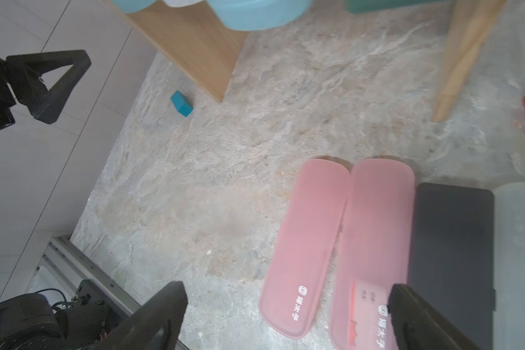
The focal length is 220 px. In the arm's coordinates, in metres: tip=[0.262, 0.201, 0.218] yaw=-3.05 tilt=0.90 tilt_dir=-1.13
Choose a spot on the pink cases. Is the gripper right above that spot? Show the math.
Pink cases: pixel (307, 232)
Where the gripper would land: (349, 270)
Gap right in the picture ~ -0.053 m
Gap up in the picture ~ 0.043 m
Picture right, in the arm's axes = (cos(yaw), sin(yaw)) = (cos(-3.05), sin(-3.05)) = (-0.996, -0.091)
Picture up, in the arm's axes = (-sin(yaw), cos(yaw)) = (0.091, -0.996)
Move = gap right * picture right + gap up * picture up = -0.053 * (-0.996, -0.091) + 0.043 * (0.091, -0.996) = (0.057, -0.038) m
New position = tip + move = (0.262, 0.201) + (0.057, -0.038) = (0.319, 0.163) m
Distance to move = sqrt(0.057**2 + (-0.038)**2) = 0.069 m
Lined up (within 0.02 m)? 0.069 >= 0.02, so no
